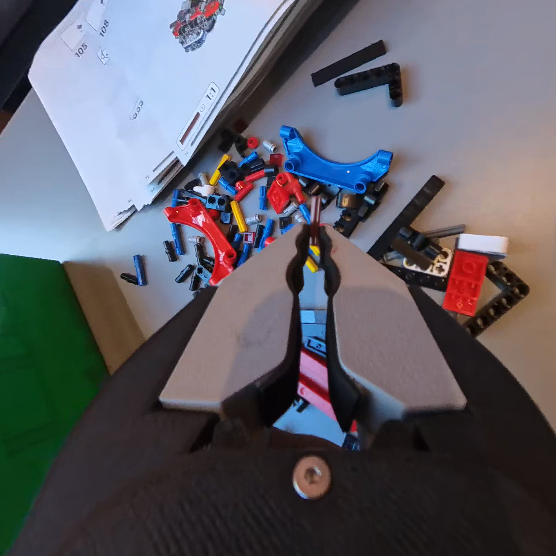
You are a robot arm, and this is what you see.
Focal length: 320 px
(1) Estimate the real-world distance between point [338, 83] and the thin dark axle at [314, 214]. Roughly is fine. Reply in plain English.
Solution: From point [338, 83] to the thin dark axle at [314, 214] it is 10 centimetres.
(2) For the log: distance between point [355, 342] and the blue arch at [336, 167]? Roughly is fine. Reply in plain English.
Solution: Taking depth into account, point [355, 342] and the blue arch at [336, 167] are 14 centimetres apart.
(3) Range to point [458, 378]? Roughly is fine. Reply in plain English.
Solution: The camera depth at point [458, 378] is 7 centimetres.
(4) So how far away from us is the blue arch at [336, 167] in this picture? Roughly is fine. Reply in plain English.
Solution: In this image, the depth of the blue arch at [336, 167] is roughly 19 centimetres.
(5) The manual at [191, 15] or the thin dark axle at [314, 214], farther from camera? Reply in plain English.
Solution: Between the manual at [191, 15] and the thin dark axle at [314, 214], the greater distance from the camera belongs to the manual.
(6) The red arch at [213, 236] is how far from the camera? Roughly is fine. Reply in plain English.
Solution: Measured from the camera, the red arch at [213, 236] is 22 centimetres away.
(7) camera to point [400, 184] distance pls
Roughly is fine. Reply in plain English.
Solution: Point [400, 184] has a depth from the camera of 18 centimetres.
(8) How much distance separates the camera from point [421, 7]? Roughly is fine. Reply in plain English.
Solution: Seen from the camera, point [421, 7] lies at a depth of 17 centimetres.
